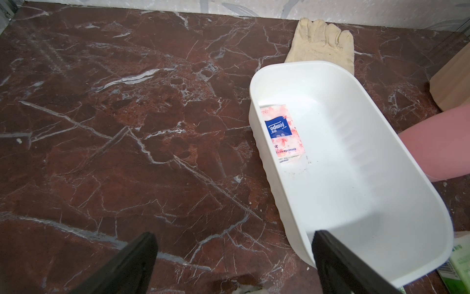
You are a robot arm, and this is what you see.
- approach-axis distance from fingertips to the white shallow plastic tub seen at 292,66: 19.4 cm.
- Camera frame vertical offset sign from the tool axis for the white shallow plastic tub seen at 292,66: Up.
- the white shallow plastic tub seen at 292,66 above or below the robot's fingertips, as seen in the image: Above.
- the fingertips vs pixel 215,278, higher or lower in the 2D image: Higher.
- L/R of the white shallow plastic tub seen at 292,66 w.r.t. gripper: Right.
